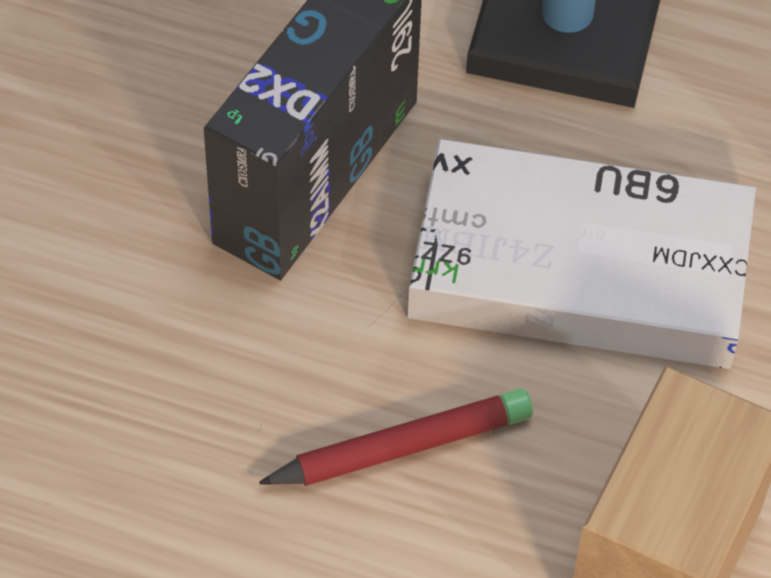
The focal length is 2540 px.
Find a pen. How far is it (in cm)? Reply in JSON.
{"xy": [404, 439], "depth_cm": 81.0}
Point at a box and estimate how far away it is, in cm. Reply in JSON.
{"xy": [308, 125], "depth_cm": 80.1}
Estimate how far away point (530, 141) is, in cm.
88.4
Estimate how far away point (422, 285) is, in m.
0.827
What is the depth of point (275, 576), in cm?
79.5
